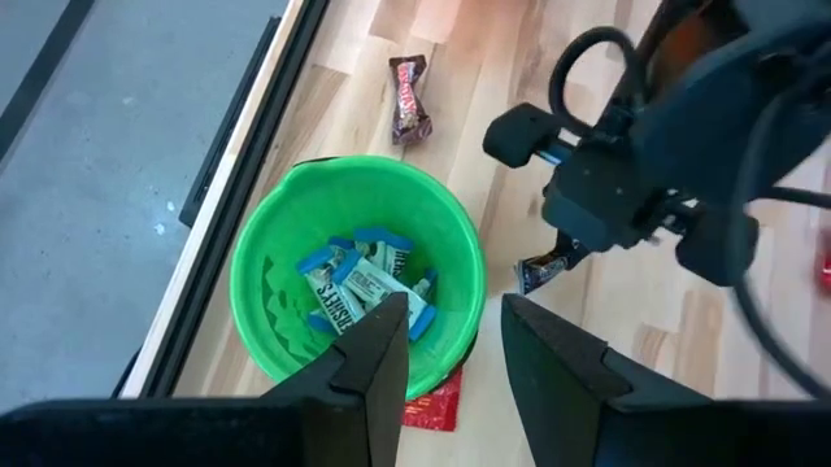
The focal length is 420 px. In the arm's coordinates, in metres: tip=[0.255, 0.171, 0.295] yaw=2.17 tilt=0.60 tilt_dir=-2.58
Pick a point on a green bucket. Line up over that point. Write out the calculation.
Green bucket: at (339, 195)
Where the gripper would land: (427, 332)
Gap right in the picture ≈ -0.068 m
Gap up in the picture ≈ 0.102 m
Picture right, in the arm's axes = (cos(yaw), sin(yaw)) = (cos(2.17), sin(2.17)) = (-0.564, 0.826)
Picture up, in the arm's axes = (-sin(yaw), cos(yaw)) = (-0.826, -0.564)
Move = gap right × picture right + gap up × picture up = -0.068 × (-0.564, 0.826) + 0.102 × (-0.826, -0.564) = (-0.046, -0.114) m
New position = tip + move = (0.255, 0.171) + (-0.046, -0.114) = (0.209, 0.057) m
Length of the move = √((-0.046)² + (-0.114)²) = 0.123 m
Lined up before moving (within 0.02 m)? 0.123 ≥ 0.02, so no
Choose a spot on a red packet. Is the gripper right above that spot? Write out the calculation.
Red packet: at (431, 410)
Where the gripper would land: (427, 332)
Gap right in the picture ≈ 0.006 m
Gap up in the picture ≈ -0.068 m
Picture right, in the arm's axes = (cos(yaw), sin(yaw)) = (cos(2.17), sin(2.17)) = (-0.564, 0.826)
Picture up, in the arm's axes = (-sin(yaw), cos(yaw)) = (-0.826, -0.564)
Move = gap right × picture right + gap up × picture up = 0.006 × (-0.564, 0.826) + (-0.068) × (-0.826, -0.564) = (0.053, 0.043) m
New position = tip + move = (0.255, 0.171) + (0.053, 0.043) = (0.308, 0.214) m
Length of the move = √(0.053² + 0.043²) = 0.068 m
Lined up (within 0.02 m)? 0.068 ≥ 0.02, so no
